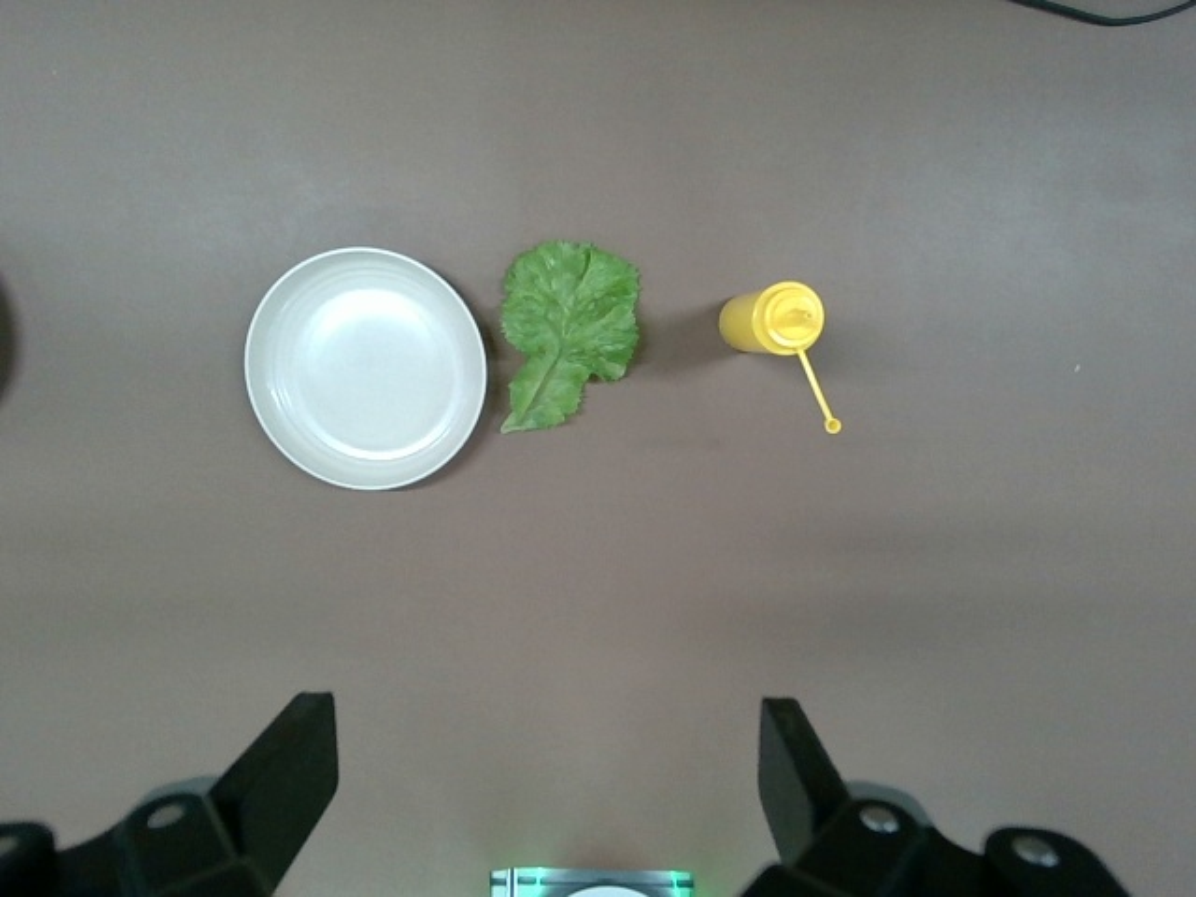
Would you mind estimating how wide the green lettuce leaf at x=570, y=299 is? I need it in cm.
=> Maybe 10.7 cm.
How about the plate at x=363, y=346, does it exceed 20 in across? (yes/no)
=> No.
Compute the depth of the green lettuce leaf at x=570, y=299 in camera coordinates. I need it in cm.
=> 58.9 cm or so.
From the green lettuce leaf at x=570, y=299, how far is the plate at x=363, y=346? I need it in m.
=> Roughly 0.180 m.
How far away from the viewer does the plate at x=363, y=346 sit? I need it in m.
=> 0.609 m, roughly.
